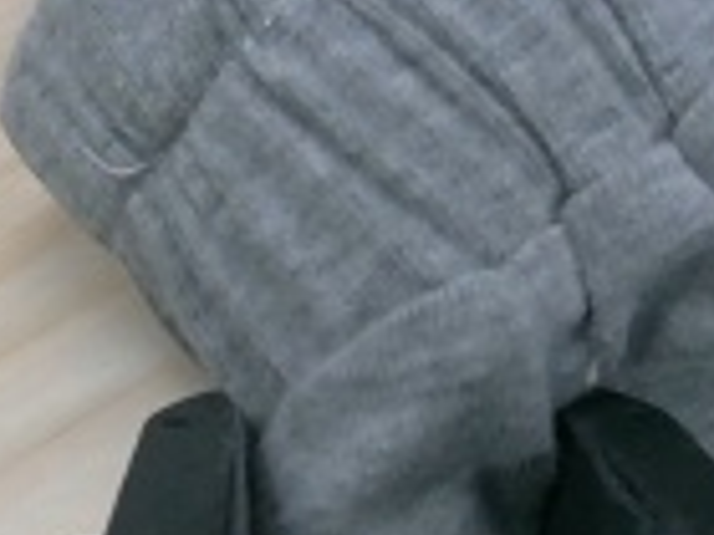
please estimate depth for the spot at pixel (201, 7)
=> 104 millimeters.
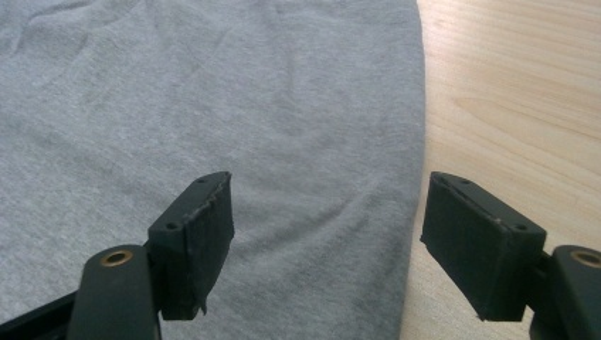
please estimate depth for the spot at pixel (550, 132)
=> 158 millimeters.
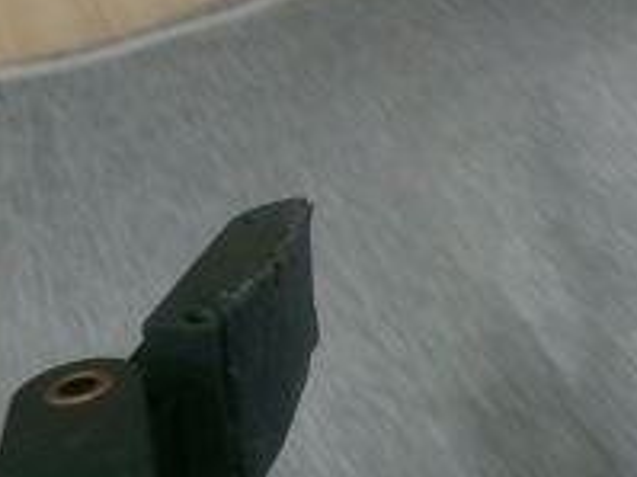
please estimate depth for the spot at pixel (161, 366)
=> 73 millimeters.
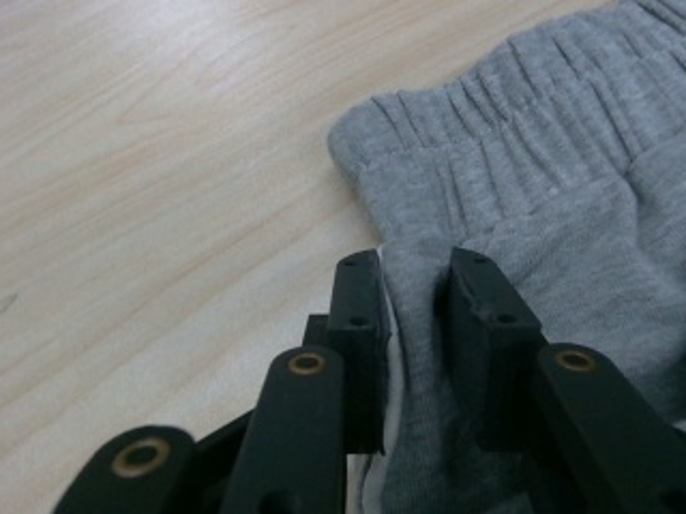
please estimate depth for the spot at pixel (571, 108)
=> 119 millimeters.
